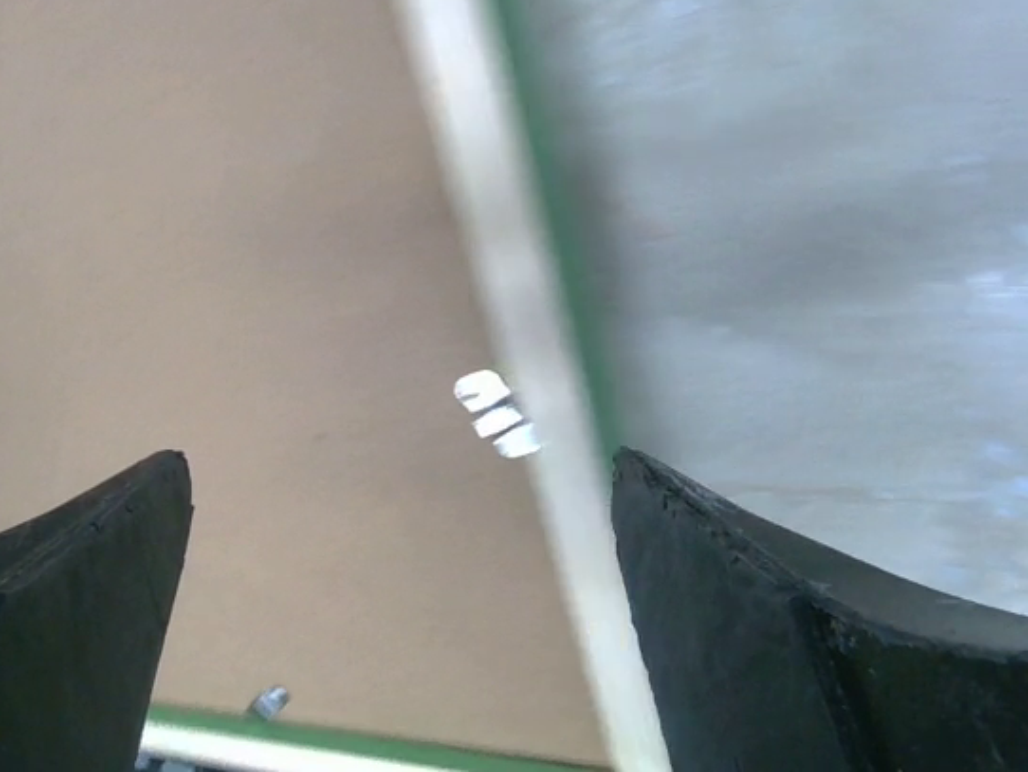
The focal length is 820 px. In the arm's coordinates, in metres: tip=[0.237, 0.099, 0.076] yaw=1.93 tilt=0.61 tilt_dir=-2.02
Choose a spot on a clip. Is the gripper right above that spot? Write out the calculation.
Clip: pixel (495, 414)
Going straight down, the gripper lands at: (506, 335)
Offset right in the picture ≈ -0.002 m
Offset up in the picture ≈ -0.023 m
Picture right, in the arm's axes = (cos(yaw), sin(yaw)) = (cos(1.93), sin(1.93)) = (-0.352, 0.936)
Picture up, in the arm's axes = (-sin(yaw), cos(yaw)) = (-0.936, -0.352)
Move = offset right · picture right + offset up · picture up = -0.002 · (-0.352, 0.936) + (-0.023) · (-0.936, -0.352) = (0.022, 0.006) m
New position = tip + move = (0.237, 0.099) + (0.022, 0.006) = (0.259, 0.105) m
Length of the move = √(0.022² + 0.006²) = 0.023 m
Lined up (within 0.02 m)? 0.023 ≥ 0.02, so no
